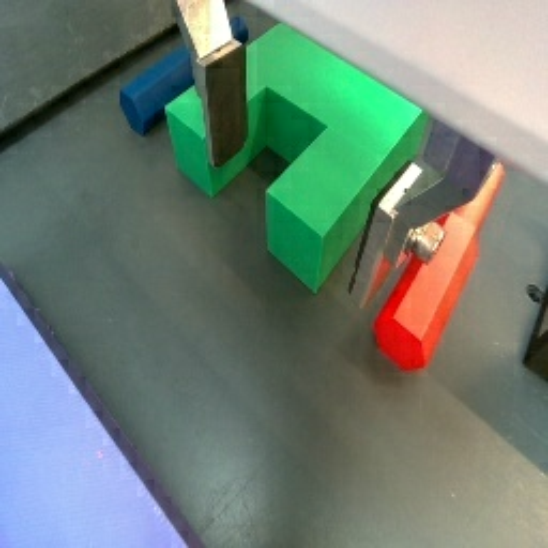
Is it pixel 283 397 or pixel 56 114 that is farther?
pixel 56 114

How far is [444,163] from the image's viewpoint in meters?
0.094

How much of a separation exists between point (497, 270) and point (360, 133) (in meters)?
0.082

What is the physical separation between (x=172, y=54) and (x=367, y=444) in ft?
0.658

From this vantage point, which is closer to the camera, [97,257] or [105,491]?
[105,491]

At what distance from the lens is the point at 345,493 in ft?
0.384

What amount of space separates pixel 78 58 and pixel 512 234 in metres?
0.271

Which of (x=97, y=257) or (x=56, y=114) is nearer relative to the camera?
(x=97, y=257)

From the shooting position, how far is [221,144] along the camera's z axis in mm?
167

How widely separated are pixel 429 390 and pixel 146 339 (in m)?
0.118

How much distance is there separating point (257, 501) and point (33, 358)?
3.06 inches

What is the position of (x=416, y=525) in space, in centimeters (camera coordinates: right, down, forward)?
(5.0, 6.3, 11.2)

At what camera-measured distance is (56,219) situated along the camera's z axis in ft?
0.577

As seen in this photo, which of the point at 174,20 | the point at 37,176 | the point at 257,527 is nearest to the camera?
the point at 257,527

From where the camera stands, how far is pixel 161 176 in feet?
0.623

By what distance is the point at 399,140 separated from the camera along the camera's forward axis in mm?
157

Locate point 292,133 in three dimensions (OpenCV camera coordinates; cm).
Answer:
(1.3, -5.8, 18.1)

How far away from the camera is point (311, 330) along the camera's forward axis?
0.146m

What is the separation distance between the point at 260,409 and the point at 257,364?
0.014 metres

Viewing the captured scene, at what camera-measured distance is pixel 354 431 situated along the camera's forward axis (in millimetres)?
126

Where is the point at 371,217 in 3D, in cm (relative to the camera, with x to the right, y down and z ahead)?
(3.5, -1.5, 11.2)

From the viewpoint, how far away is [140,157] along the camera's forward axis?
19.8cm

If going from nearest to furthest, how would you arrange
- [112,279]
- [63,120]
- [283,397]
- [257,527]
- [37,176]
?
1. [257,527]
2. [283,397]
3. [112,279]
4. [37,176]
5. [63,120]
